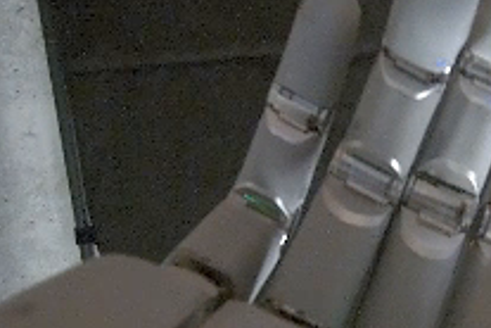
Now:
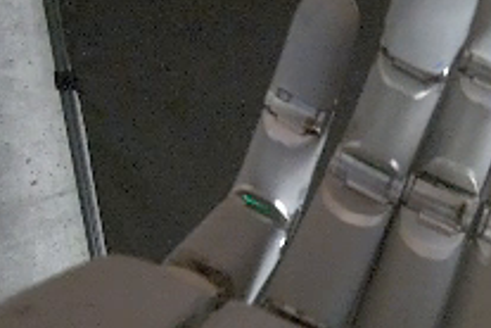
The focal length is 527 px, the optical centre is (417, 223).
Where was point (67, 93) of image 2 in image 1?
[87, 247]
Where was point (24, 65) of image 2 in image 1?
[45, 224]
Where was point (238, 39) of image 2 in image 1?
hidden
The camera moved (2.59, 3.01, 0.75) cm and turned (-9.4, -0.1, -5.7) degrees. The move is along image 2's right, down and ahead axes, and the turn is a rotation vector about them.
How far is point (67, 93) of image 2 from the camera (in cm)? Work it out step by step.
In image 1: (87, 247)
Lens distortion: small, but non-square pixels can throw off triangulation
Depth by eye ≈ 76.8 cm
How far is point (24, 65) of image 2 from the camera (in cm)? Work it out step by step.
In image 1: (45, 224)
Lens distortion: small, but non-square pixels can throw off triangulation
Depth by eye ≈ 75.7 cm
